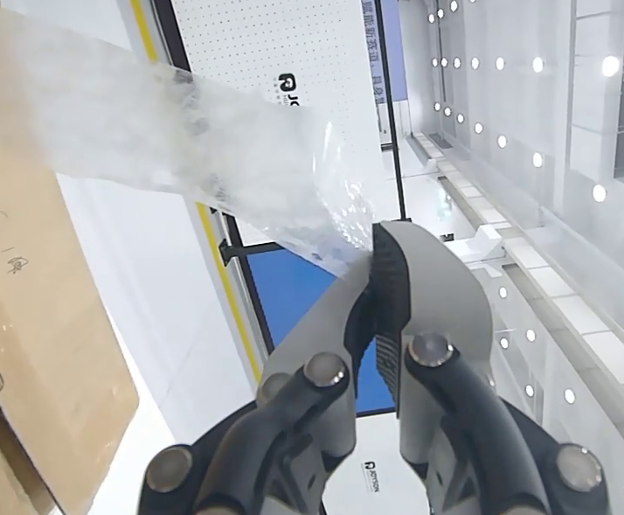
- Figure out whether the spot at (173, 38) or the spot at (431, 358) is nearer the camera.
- The spot at (431, 358)
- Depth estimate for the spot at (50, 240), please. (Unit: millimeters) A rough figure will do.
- 282 millimetres
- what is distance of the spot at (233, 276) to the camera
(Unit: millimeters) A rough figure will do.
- 2732 millimetres
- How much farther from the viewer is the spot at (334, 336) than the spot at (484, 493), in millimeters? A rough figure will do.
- 36 millimetres
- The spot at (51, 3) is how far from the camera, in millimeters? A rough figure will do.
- 1472 millimetres
